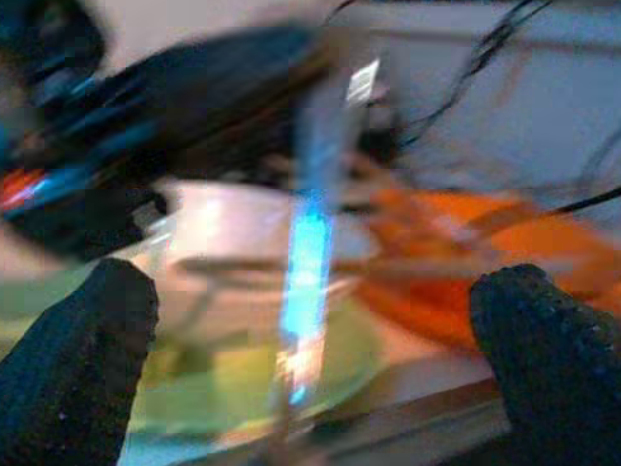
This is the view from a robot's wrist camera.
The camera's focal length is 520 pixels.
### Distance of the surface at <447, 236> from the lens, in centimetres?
Close to 42.2 centimetres.

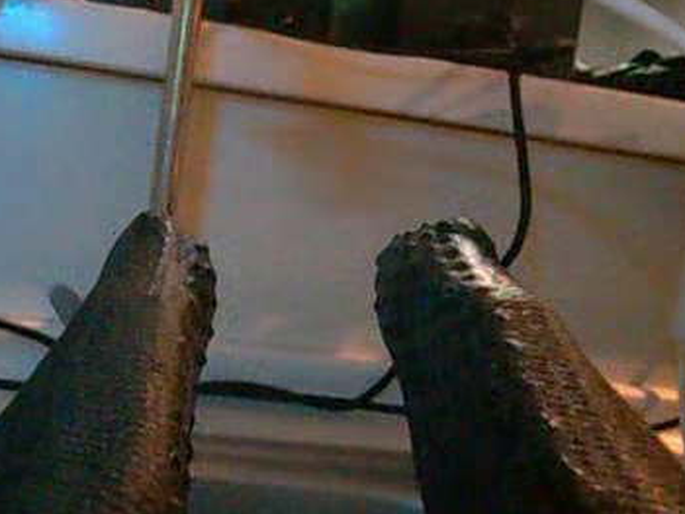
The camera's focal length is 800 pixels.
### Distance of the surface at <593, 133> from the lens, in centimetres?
Close to 51.1 centimetres.

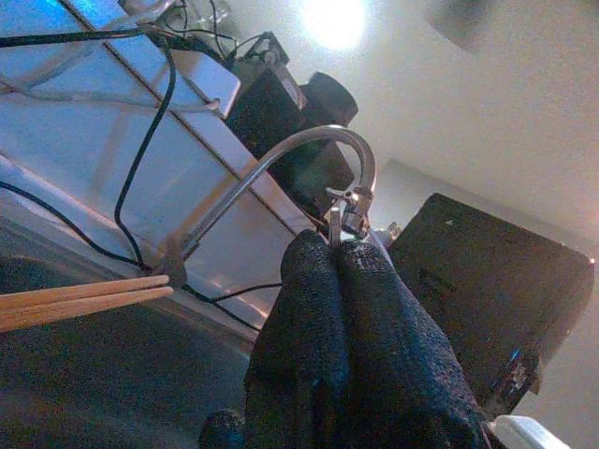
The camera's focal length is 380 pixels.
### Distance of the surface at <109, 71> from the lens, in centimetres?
Close to 41.0 centimetres.

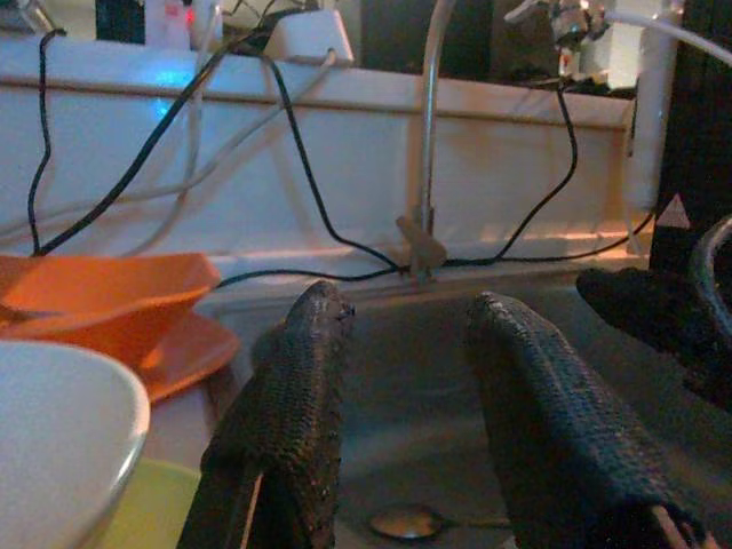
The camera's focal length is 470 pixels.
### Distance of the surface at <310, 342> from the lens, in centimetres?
Close to 7.5 centimetres.

